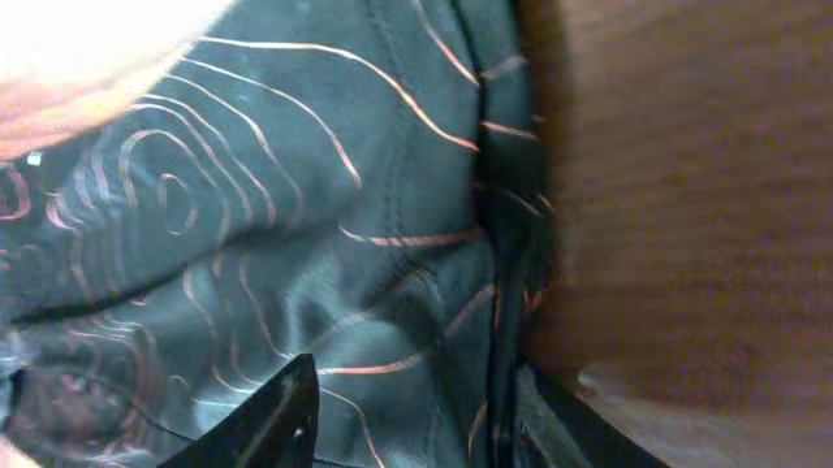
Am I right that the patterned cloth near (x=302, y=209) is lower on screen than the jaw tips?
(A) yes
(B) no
B
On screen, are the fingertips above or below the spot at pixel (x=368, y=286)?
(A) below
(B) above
A
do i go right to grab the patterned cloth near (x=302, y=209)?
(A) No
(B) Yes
A
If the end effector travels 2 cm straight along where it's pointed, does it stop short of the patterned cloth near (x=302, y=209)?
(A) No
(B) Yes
B
